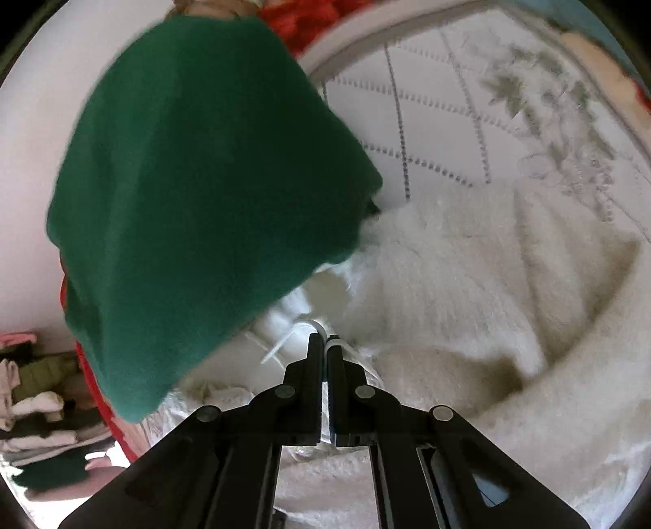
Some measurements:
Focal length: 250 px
lens-to-point (448, 417) distance: 60 mm
lens-to-point (226, 418) distance: 63 mm
point (429, 442) depth: 56 mm
point (217, 412) z distance from camera: 62 mm
